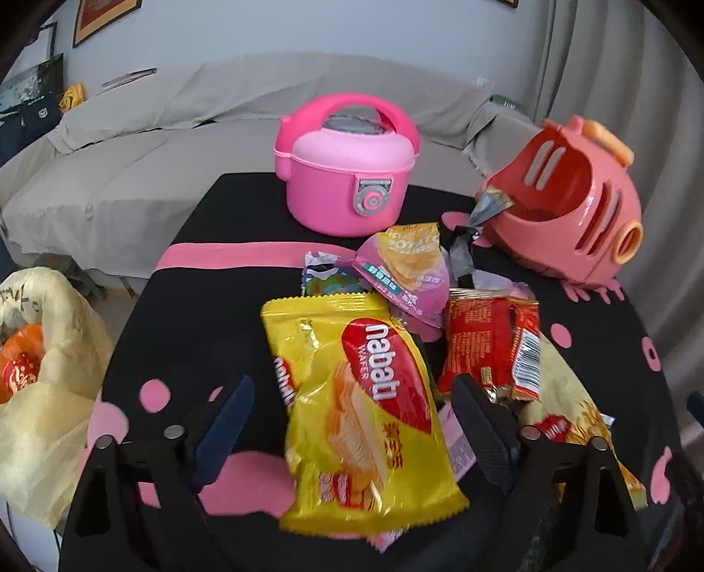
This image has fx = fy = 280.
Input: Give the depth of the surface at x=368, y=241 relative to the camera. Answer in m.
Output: Depth: 0.186 meters.
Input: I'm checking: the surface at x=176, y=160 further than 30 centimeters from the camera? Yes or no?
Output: yes
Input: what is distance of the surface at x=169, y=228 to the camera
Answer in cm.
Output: Close to 48.0 centimeters.
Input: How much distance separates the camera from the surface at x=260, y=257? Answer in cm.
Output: About 20.5 centimeters from the camera.
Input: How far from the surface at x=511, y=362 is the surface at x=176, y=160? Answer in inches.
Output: Roughly 31.2 inches in a straight line.
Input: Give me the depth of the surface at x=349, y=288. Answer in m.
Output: Roughly 0.172 meters.
